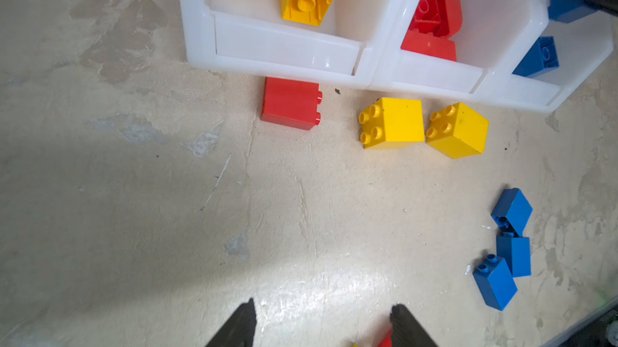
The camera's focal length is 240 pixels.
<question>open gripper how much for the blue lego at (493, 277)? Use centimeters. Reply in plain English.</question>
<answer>The real width of the blue lego at (493, 277) is roughly 3.5 centimeters.</answer>
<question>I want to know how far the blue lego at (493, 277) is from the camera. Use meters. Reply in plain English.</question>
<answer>The camera is separated from the blue lego at (493, 277) by 0.231 meters.</answer>
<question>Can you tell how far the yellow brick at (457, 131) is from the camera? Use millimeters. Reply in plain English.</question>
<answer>The yellow brick at (457, 131) has a depth from the camera of 204 millimeters.</answer>
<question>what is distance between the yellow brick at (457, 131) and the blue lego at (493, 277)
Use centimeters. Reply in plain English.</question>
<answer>The Euclidean distance from the yellow brick at (457, 131) to the blue lego at (493, 277) measures 13.9 centimeters.</answer>
